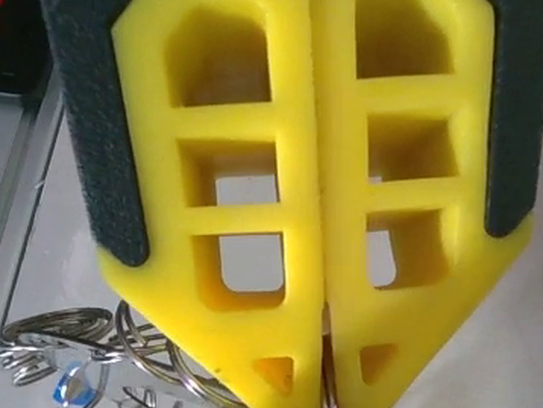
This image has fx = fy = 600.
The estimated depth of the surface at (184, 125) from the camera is 65mm.
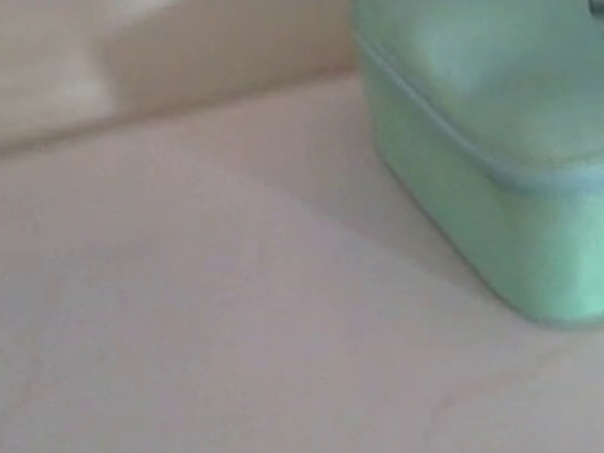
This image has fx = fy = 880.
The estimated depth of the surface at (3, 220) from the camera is 566mm.
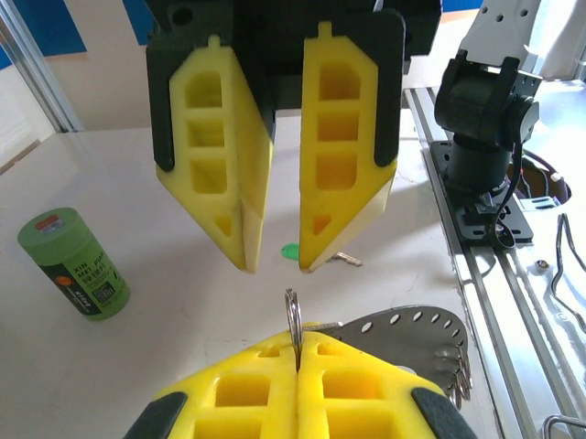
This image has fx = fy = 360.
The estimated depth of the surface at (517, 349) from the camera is 279mm.
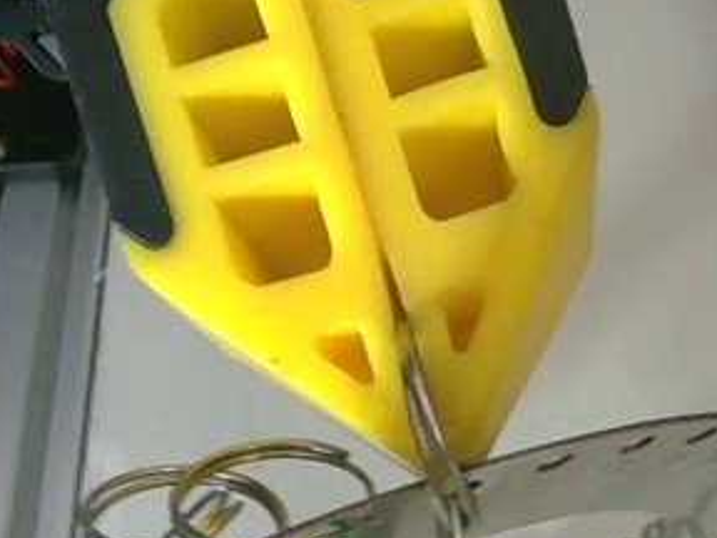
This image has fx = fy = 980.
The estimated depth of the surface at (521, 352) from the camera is 101mm.
